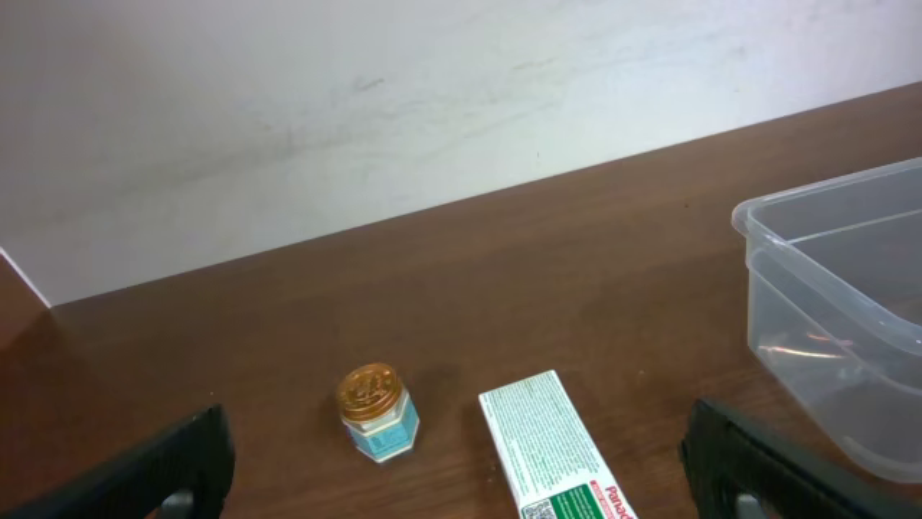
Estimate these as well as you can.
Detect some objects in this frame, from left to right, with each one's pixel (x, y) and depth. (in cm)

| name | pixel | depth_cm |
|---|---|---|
| small jar with brown lid | [378, 413] | 27.6 |
| white and green box | [552, 467] | 23.3 |
| clear plastic container | [834, 265] | 29.3 |

